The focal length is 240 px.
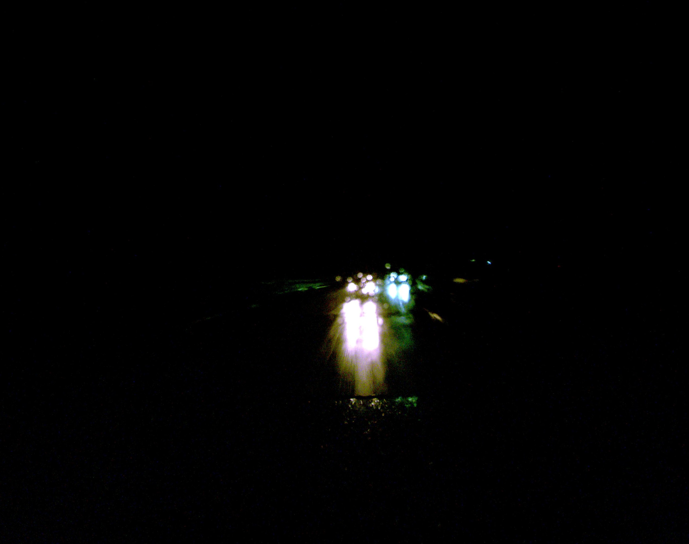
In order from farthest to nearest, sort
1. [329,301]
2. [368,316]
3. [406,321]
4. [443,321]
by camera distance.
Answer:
1. [329,301]
2. [368,316]
3. [406,321]
4. [443,321]

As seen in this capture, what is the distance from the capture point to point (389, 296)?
15888 mm

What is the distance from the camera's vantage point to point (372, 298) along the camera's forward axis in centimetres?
1636

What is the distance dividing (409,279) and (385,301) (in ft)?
71.5

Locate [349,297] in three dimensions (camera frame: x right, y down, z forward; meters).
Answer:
(0.20, 1.45, 15.56)

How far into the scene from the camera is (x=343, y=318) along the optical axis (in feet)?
30.0

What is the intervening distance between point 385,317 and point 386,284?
18.0 meters

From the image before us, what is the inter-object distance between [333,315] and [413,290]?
10824 mm

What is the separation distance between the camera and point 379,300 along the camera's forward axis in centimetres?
1429

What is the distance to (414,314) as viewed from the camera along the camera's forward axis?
961cm

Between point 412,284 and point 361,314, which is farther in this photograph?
point 412,284

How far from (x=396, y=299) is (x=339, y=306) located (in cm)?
404

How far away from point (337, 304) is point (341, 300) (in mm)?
1010

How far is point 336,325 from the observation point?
7.75m

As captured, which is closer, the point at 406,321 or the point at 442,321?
the point at 442,321

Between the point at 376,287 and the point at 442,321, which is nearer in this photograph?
the point at 442,321

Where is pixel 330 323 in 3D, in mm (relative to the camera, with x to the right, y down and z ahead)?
(-523, 1669, 8199)

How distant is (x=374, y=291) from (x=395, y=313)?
665cm

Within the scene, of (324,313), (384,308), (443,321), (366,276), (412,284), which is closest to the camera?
(443,321)

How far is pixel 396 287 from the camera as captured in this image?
23.0 m

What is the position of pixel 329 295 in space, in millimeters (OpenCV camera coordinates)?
(-1250, 1573, 18668)

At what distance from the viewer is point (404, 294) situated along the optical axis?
663 inches

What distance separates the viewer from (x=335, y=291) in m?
21.7
